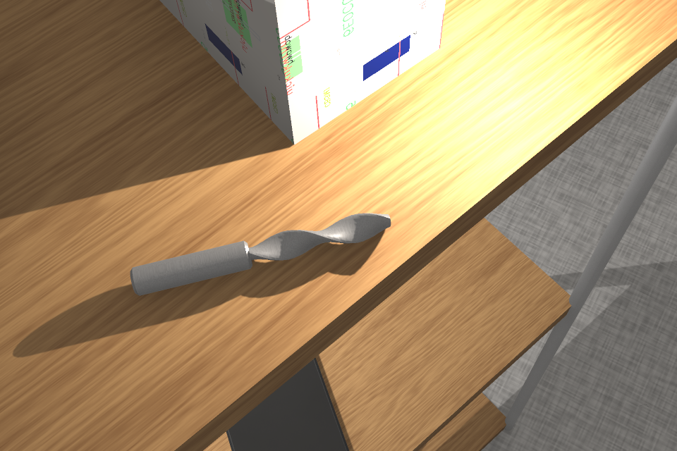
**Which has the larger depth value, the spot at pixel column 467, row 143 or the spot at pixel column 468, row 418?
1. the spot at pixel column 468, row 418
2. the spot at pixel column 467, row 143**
1

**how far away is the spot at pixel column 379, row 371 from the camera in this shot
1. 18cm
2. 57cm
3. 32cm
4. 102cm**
2

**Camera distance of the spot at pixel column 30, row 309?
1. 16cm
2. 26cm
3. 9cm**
2

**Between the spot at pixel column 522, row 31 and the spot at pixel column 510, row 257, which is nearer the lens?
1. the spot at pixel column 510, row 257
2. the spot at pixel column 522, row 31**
2

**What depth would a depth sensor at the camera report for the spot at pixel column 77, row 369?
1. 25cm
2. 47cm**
1

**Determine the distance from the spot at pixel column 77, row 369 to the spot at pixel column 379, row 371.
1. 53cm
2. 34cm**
2

